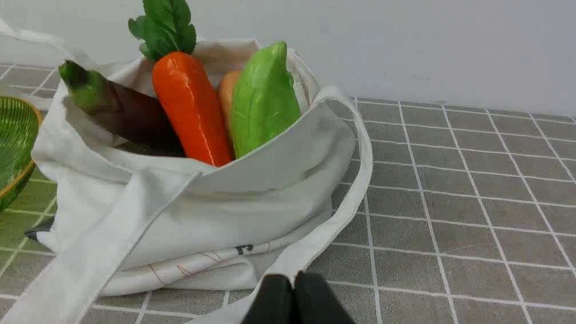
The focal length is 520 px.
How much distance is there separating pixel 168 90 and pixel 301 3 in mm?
232

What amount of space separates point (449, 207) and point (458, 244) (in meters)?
0.044

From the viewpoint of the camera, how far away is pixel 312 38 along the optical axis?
0.550 meters

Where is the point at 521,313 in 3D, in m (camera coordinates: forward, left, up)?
(0.338, -0.149, -0.097)

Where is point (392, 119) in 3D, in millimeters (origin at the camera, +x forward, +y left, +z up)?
(545, -108, 44)

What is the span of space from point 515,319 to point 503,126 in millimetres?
273

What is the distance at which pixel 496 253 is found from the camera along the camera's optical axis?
384mm

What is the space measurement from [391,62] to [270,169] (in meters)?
0.311

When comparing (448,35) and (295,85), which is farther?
(448,35)

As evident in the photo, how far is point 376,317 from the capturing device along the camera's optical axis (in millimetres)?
321

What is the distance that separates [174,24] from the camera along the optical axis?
0.350 metres

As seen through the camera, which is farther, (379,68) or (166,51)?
(379,68)

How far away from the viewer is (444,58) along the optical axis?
55.8 cm

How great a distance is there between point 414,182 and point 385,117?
0.378ft

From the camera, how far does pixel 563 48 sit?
0.547 m

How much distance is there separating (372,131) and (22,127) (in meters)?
0.316

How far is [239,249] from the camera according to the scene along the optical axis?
0.306m

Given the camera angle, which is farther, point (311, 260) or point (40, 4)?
point (40, 4)

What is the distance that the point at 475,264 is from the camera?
372 mm

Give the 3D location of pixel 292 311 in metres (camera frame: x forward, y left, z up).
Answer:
(0.101, -0.001, -0.029)

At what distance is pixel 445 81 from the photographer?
574 millimetres
